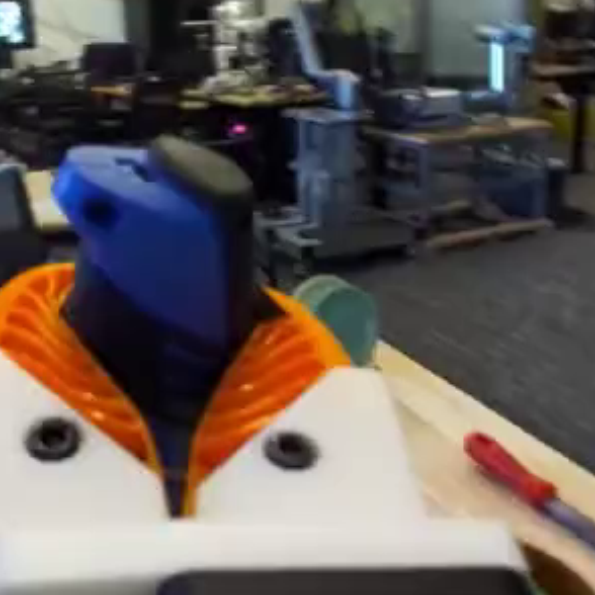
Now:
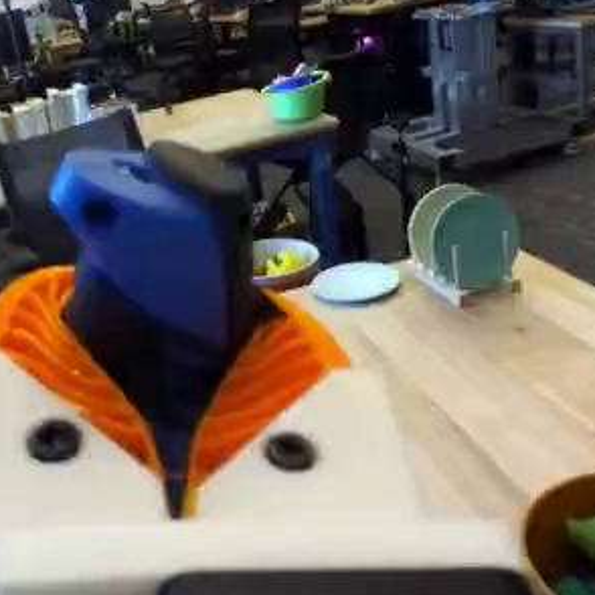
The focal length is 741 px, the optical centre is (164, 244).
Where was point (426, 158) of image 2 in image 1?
[290, 246]
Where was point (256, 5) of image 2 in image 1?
[139, 82]
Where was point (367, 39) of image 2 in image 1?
[239, 129]
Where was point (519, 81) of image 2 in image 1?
[371, 185]
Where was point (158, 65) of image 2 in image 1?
[36, 126]
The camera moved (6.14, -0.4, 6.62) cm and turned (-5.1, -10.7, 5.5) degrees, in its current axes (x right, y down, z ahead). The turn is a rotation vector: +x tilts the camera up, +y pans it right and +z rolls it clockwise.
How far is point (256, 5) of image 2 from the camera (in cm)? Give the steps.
In image 1: (139, 82)
Lens distortion: small
Without the rotation = (139, 82) rotated by (5.1, 10.7, -5.5) degrees = (260, 6)
Parallax in x = 260 - 256 = 4 px, too small to triangulate
Depth: about 525.5 cm
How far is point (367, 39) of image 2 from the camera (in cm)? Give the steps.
In image 1: (239, 129)
Lens distortion: small
Without the rotation = (239, 129) rotated by (5.1, 10.7, -5.5) degrees = (370, 41)
Parallax in x = 370 - 367 = 3 px, too small to triangulate
Depth: about 442.8 cm
